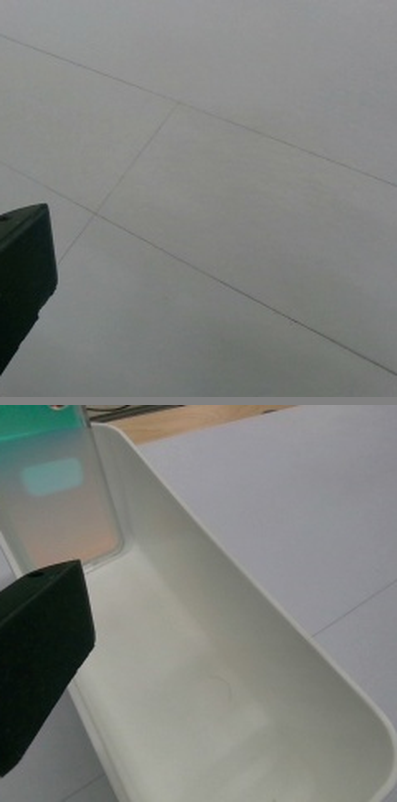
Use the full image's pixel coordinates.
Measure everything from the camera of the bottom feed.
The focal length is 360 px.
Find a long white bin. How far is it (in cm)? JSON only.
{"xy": [227, 678], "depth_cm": 24.4}
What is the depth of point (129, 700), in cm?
22.7
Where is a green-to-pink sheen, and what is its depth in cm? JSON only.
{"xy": [45, 488], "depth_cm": 25.3}
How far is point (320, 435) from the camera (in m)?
0.479
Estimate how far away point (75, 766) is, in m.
0.201
